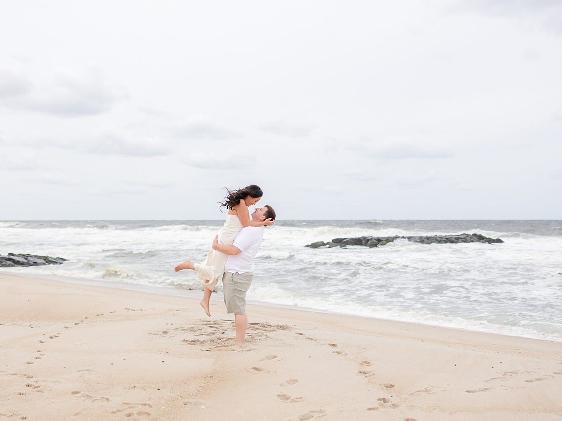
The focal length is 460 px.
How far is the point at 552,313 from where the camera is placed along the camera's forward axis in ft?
31.1

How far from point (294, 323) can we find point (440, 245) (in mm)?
23556

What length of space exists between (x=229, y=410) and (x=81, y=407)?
1166mm

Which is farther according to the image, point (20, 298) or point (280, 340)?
point (20, 298)

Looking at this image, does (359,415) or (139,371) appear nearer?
(359,415)

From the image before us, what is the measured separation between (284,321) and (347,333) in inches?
50.6

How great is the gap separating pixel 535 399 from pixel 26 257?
2051cm

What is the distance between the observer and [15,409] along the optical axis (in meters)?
3.38

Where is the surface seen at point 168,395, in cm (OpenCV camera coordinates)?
(-97, 160, 390)

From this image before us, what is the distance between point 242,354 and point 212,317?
95.2 inches

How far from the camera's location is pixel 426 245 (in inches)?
1122

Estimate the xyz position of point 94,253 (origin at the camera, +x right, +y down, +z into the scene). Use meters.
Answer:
(-9.64, 2.22, 23.15)

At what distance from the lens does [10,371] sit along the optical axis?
4.22 meters

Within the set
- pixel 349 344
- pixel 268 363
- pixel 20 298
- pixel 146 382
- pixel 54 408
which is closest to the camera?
pixel 54 408

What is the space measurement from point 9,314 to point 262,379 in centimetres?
509

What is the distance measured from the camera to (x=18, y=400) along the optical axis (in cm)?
355

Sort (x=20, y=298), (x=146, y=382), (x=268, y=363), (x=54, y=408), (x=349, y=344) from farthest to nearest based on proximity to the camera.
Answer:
(x=20, y=298), (x=349, y=344), (x=268, y=363), (x=146, y=382), (x=54, y=408)

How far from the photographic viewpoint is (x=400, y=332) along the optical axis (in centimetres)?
749

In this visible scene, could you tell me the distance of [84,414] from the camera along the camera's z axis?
335 centimetres

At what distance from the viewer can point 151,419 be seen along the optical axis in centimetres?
338

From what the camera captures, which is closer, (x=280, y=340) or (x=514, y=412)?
(x=514, y=412)

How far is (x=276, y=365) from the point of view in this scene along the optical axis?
4.84 m

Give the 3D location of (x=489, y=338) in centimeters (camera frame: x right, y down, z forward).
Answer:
(333, 205, 760)
